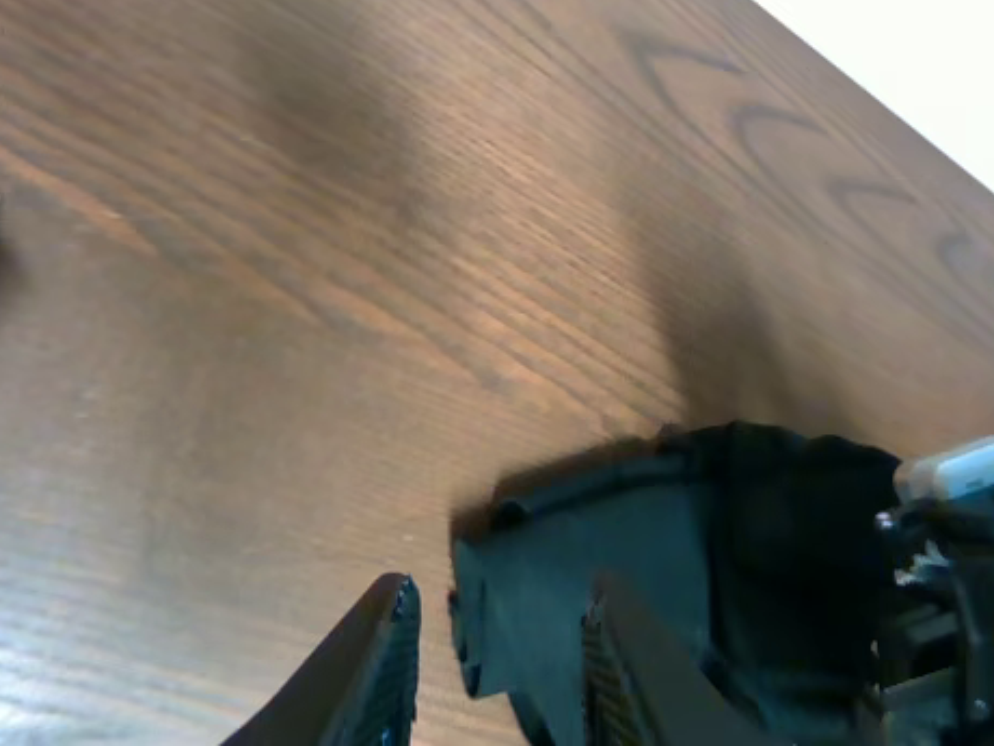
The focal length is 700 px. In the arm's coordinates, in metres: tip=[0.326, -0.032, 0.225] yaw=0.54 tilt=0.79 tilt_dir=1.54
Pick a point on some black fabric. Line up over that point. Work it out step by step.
Black fabric: at (724, 520)
Where the gripper would land: (219, 521)
Error right in the image ≈ 0.256 m
Error up in the image ≈ -0.001 m
Image right, in the arm's axes = (cos(yaw), sin(yaw)) = (cos(0.54), sin(0.54)) = (0.858, 0.514)
Image up, in the arm's axes = (-sin(yaw), cos(yaw)) = (-0.514, 0.858)
Move = error right × image right + error up × image up = 0.256 × (0.858, 0.514) + (-0.001) × (-0.514, 0.858) = (0.220, 0.131) m
New position = tip + move = (0.326, -0.032) + (0.220, 0.131) = (0.546, 0.099) m
Distance to move = √(0.220² + 0.131²) = 0.256 m
Lined up already (within 0.02 m)? 0.256 ≥ 0.02, so no
